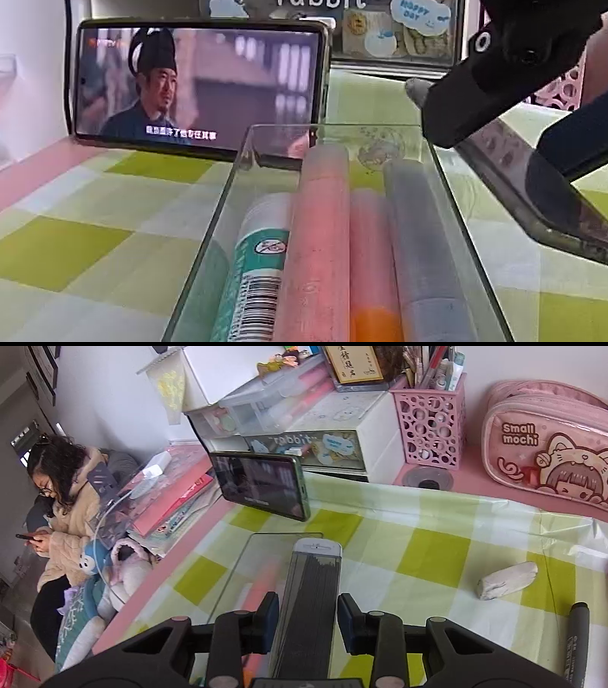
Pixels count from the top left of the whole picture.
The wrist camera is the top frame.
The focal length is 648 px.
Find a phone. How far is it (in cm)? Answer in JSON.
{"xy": [202, 92], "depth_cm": 33.2}
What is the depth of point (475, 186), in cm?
31.1
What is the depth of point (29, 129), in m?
0.546
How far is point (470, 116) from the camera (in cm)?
14.7
